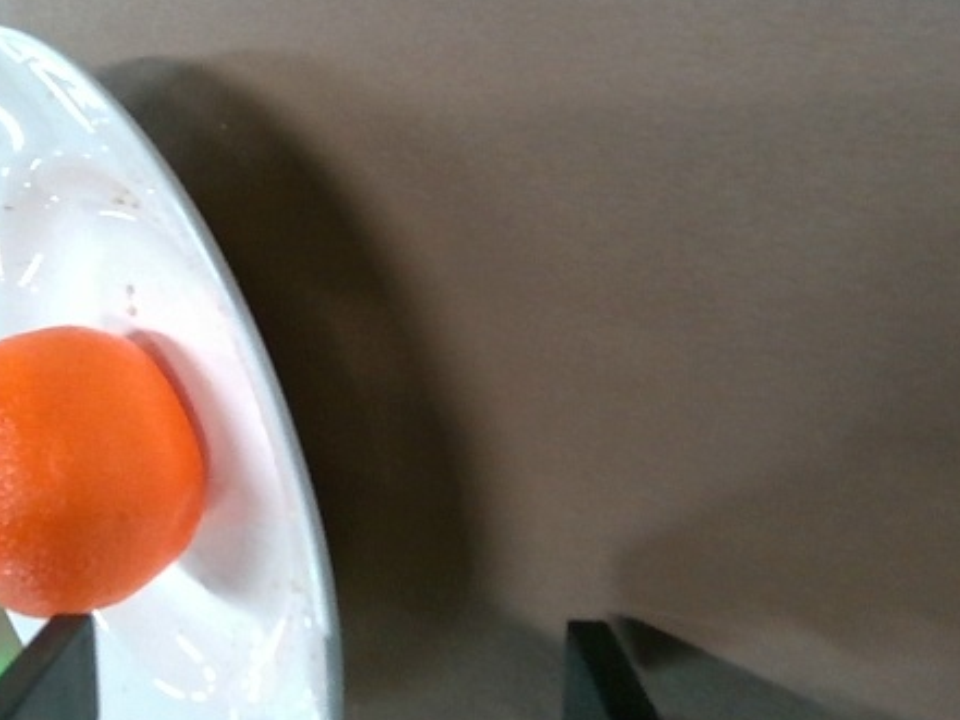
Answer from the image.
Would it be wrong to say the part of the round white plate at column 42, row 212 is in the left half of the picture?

no

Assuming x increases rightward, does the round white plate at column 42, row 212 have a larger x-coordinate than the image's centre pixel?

no

